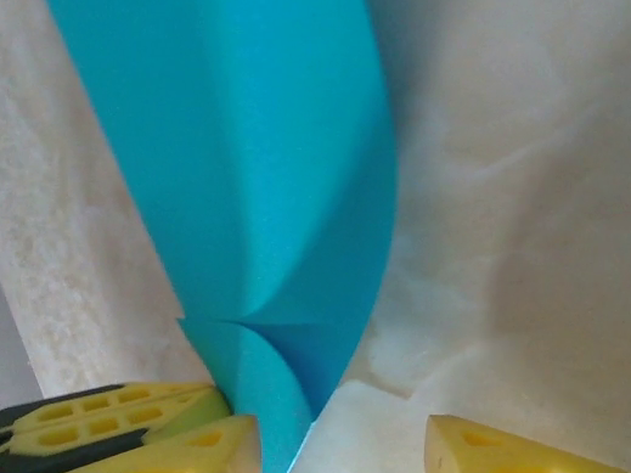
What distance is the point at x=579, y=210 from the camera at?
Its depth is about 2.6in.
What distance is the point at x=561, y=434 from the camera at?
Its depth is about 3.0in.
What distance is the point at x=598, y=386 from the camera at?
Its depth is about 2.8in.
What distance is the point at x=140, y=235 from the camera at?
Its depth is about 7.5in.
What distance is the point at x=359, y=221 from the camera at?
Its depth is about 3.8in.
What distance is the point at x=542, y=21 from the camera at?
Its depth is about 2.5in.
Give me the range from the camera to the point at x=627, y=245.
It's roughly 2.5in from the lens.
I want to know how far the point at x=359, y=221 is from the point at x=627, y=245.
I'd say 1.9in.
